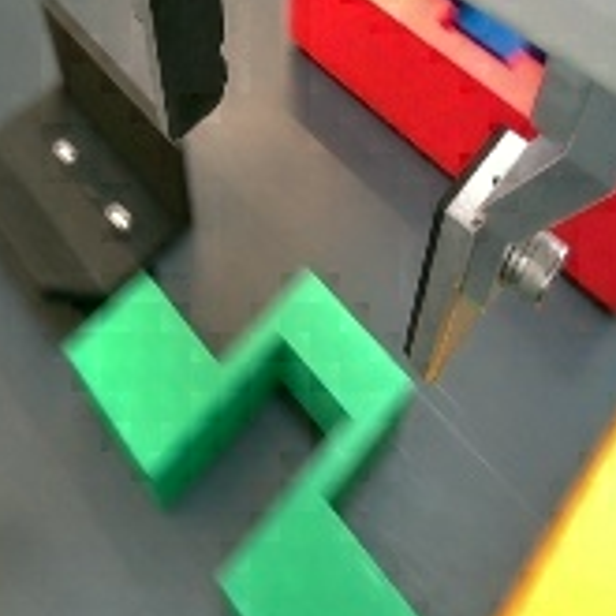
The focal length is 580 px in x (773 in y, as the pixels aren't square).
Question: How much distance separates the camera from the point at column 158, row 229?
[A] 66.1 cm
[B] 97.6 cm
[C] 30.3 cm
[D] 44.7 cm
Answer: C

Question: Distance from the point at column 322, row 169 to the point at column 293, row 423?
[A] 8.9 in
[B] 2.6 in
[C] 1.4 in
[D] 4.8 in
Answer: D

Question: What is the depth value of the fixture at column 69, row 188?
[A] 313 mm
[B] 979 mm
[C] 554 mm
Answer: A

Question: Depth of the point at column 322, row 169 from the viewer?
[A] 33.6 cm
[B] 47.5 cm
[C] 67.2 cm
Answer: A

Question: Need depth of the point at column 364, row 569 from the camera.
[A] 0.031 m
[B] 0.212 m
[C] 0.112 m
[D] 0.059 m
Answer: B

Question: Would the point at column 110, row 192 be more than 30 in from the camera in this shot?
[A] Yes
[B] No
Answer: B

